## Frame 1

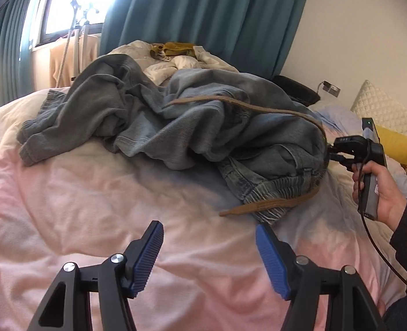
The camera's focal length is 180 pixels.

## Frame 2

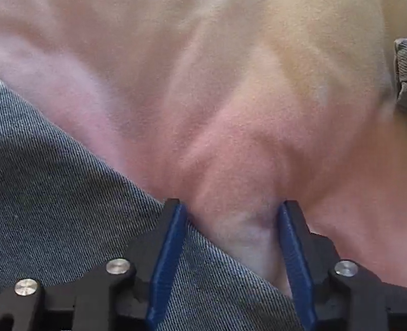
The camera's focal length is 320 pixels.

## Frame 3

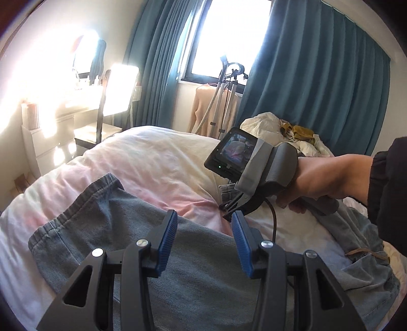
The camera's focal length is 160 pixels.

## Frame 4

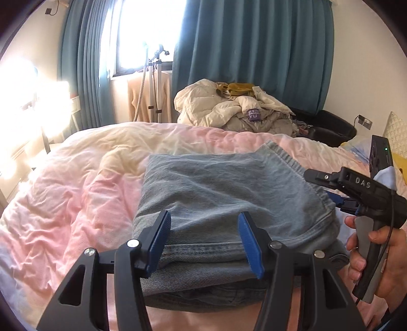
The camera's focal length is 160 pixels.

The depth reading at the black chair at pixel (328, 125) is 120.5 centimetres.
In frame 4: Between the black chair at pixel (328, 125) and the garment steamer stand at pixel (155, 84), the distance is 171.4 centimetres.
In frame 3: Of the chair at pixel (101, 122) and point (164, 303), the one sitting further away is the chair at pixel (101, 122).
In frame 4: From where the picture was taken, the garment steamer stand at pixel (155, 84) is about 98.9 centimetres away.
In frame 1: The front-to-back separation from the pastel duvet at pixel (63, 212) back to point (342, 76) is 84.2 centimetres.
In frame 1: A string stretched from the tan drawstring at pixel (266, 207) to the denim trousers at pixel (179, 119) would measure 14.6 centimetres.
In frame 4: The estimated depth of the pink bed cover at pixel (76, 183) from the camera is 26.6 centimetres.
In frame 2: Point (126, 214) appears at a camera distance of 11.5 centimetres.
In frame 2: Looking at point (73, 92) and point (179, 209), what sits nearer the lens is point (179, 209).
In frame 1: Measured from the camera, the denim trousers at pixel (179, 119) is 20.5 centimetres away.
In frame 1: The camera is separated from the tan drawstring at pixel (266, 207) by 19.6 centimetres.
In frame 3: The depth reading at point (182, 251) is 18.8 centimetres.
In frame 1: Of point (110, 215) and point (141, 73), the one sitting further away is point (141, 73).
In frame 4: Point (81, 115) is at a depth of 116.7 centimetres.
